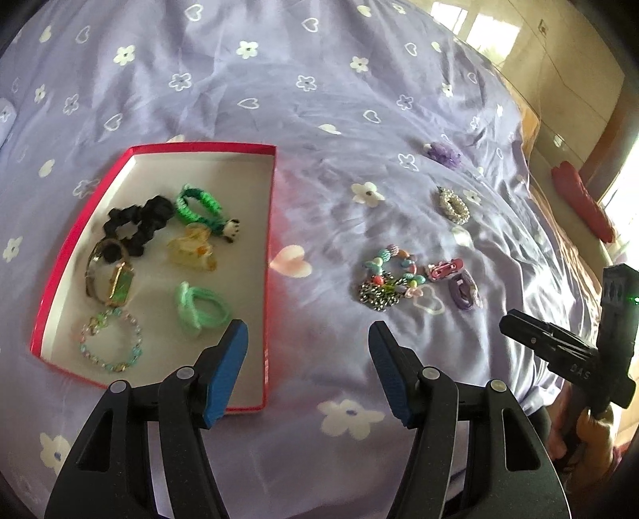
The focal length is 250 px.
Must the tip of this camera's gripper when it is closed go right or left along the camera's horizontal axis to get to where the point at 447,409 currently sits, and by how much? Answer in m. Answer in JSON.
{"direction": "right", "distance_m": 0.041}

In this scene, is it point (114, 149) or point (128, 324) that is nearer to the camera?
point (128, 324)

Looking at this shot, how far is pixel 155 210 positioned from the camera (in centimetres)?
19.7

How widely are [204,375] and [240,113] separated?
38.5 centimetres

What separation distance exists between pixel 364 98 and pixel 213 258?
1.553 feet

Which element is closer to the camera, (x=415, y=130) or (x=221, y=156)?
(x=221, y=156)

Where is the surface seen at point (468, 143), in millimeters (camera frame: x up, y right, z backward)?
(333, 448, -525)

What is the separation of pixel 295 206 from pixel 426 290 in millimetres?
167

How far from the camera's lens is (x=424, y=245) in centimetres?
27.1

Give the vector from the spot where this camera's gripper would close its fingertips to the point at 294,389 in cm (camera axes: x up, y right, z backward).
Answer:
(-5.5, -1.0, -2.8)

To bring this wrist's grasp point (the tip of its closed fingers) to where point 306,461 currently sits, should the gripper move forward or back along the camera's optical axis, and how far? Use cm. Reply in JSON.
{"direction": "back", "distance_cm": 2.2}

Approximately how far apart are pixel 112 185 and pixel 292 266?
24.8 cm

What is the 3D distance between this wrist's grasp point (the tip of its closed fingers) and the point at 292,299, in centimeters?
6.9

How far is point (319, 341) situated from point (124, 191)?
0.28 m

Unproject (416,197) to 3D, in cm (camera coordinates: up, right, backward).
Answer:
(9.4, 15.5, -32.0)

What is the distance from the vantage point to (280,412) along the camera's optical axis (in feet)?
0.47

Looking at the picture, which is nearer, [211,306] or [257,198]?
[211,306]

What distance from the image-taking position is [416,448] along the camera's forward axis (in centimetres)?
4.6

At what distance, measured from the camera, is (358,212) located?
279 mm

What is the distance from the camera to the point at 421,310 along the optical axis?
21.6cm

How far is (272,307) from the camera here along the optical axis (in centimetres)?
19.1

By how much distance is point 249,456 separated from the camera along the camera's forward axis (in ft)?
0.35

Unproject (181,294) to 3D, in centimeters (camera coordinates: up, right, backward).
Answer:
(-2.4, -9.5, -16.8)

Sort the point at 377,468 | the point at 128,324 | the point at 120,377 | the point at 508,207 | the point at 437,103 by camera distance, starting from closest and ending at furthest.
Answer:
the point at 377,468 → the point at 120,377 → the point at 128,324 → the point at 508,207 → the point at 437,103

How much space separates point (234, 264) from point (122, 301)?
0.353ft

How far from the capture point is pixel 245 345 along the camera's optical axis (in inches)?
4.24

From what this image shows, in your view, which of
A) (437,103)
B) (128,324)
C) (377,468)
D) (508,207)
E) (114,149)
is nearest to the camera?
(377,468)
